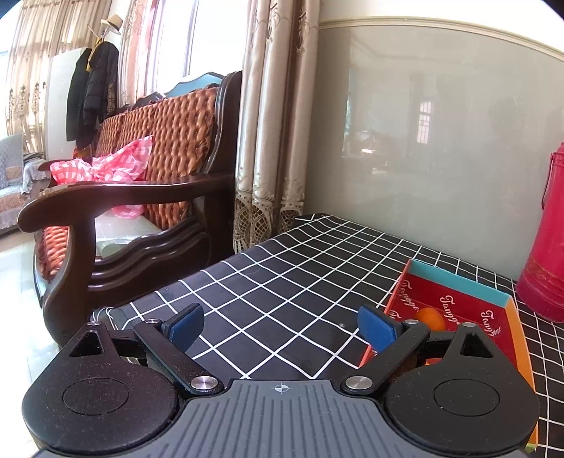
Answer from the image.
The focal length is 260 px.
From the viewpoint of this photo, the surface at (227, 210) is 745 mm away.
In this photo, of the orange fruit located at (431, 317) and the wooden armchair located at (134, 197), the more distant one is the wooden armchair.
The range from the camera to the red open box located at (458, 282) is 293 mm.
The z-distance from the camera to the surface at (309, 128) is 608 mm.
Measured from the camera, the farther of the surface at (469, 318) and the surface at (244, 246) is the surface at (244, 246).
